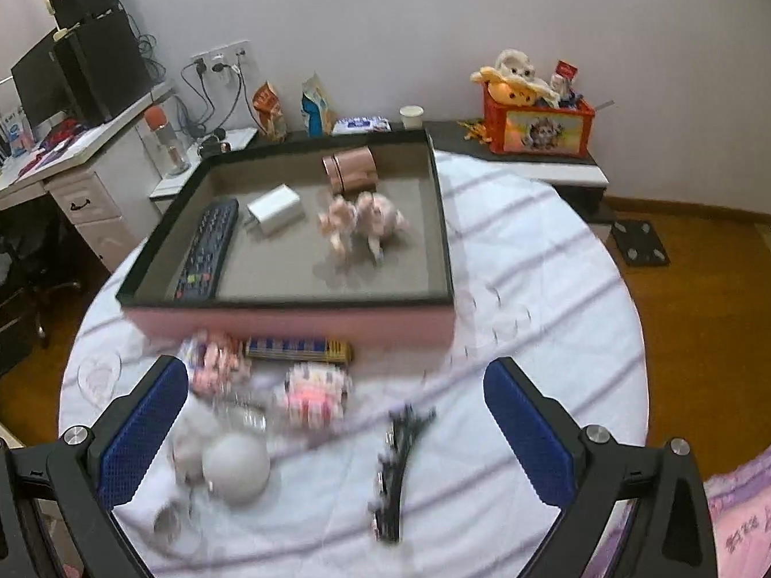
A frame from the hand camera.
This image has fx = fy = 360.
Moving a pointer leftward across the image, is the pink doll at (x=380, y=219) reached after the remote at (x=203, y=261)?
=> No.
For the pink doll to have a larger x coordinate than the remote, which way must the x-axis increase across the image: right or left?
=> Right.
